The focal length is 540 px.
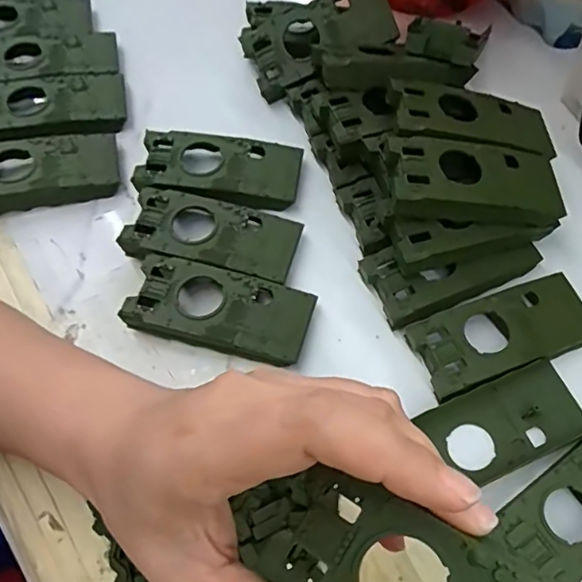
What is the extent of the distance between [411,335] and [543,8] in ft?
0.944

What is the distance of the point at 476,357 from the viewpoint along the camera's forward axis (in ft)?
0.934

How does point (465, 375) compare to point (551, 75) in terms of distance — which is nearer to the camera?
point (465, 375)

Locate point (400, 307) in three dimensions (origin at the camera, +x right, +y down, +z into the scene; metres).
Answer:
(0.063, 0.010, 0.304)

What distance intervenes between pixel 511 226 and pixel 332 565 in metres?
0.225

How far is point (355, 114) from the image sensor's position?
1.162 feet

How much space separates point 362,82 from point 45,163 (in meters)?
0.215

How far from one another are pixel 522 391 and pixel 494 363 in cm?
2.5

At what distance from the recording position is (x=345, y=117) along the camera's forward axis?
35.3 centimetres

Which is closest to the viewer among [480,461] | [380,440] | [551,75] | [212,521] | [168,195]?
[380,440]

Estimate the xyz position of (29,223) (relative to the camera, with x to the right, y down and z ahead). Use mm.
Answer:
(-170, -42, 388)

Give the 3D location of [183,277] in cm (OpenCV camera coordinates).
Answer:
(-6.2, -0.7, 32.9)

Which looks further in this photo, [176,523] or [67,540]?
[67,540]

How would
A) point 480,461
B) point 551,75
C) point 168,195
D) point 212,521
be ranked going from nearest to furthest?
point 212,521
point 480,461
point 168,195
point 551,75

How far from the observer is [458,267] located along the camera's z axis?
1.034 ft

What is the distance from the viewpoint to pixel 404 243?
30.1 centimetres

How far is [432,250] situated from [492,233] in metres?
0.040

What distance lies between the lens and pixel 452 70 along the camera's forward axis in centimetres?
36.0

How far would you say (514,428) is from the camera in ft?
0.912

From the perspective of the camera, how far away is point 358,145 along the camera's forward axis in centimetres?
34.4

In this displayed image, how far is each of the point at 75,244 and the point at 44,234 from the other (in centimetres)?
2.5

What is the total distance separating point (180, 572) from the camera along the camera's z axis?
165mm

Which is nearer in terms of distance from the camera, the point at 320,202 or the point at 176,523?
the point at 176,523
